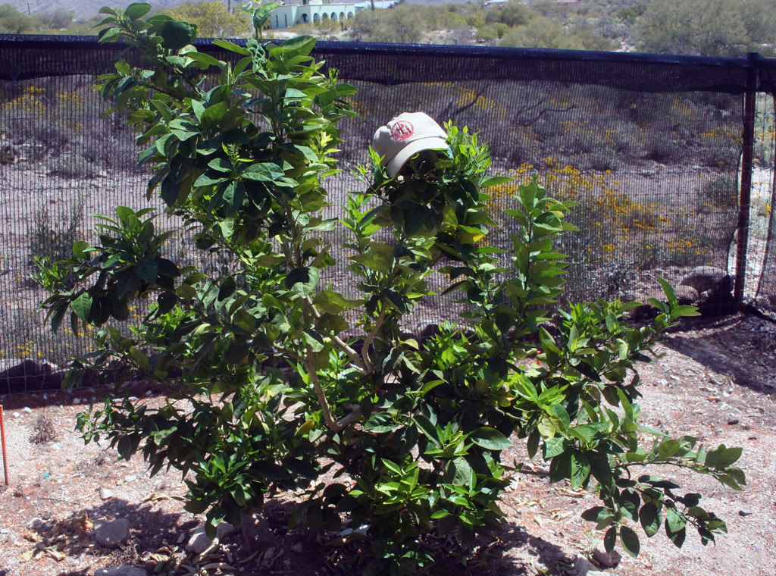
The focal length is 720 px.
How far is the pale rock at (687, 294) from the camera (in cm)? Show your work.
Edges: (676, 295), (699, 295)
True size ≈ 20.2 cm
Size in the image = 699 - 676 = 23 px
Depth = focal length × true size / size in the image = 720 × 20.2 / 23 = 632.3 cm
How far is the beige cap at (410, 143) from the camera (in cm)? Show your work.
Edges: (379, 155), (438, 123)
True size ≈ 21.0 cm
Size in the image = √((438 - 379)² + (155 - 123)²) = 67 px
Depth = focal length × true size / size in the image = 720 × 21.0 / 67 = 225.7 cm
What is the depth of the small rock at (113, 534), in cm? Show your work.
Edges: (92, 532), (129, 532)
True size ≈ 15.9 cm
Size in the image = 129 - 92 = 37 px
Depth = focal length × true size / size in the image = 720 × 15.9 / 37 = 309.4 cm
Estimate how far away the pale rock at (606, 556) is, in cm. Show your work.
Edges: (592, 550), (620, 562)
True size ≈ 12.7 cm
Size in the image = √((620 - 592)² + (562 - 550)²) = 30 px
Depth = focal length × true size / size in the image = 720 × 12.7 / 30 = 304.8 cm
